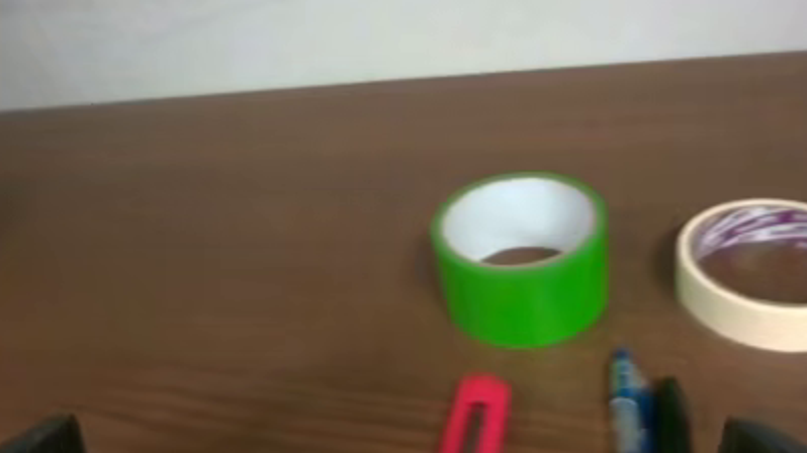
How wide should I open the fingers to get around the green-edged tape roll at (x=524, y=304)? The physical width of the green-edged tape roll at (x=524, y=304) comes out to 3.2 inches.
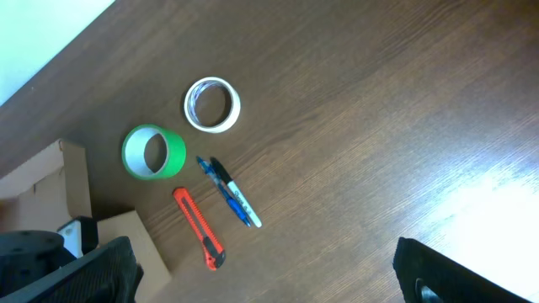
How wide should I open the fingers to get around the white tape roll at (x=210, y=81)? The physical width of the white tape roll at (x=210, y=81) comes out to 3.8 inches.
